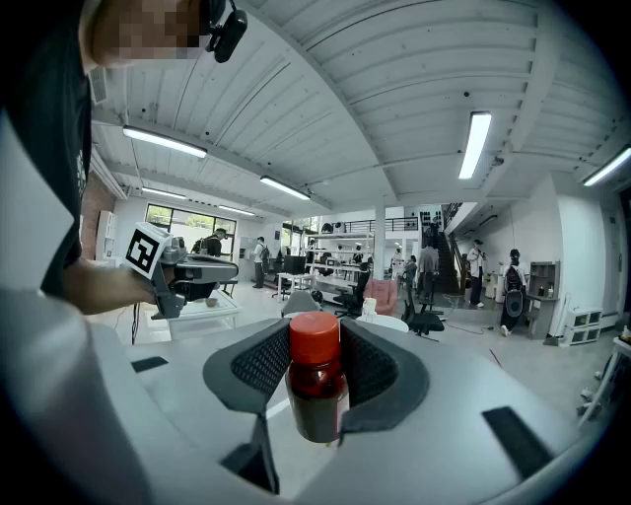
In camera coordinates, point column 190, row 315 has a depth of 84 cm.
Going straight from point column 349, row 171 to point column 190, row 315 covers 305 cm.
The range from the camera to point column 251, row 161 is 243 cm.
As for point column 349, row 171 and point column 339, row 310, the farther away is point column 339, row 310.
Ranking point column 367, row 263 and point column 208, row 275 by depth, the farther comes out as point column 367, row 263.
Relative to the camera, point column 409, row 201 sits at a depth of 314 cm.
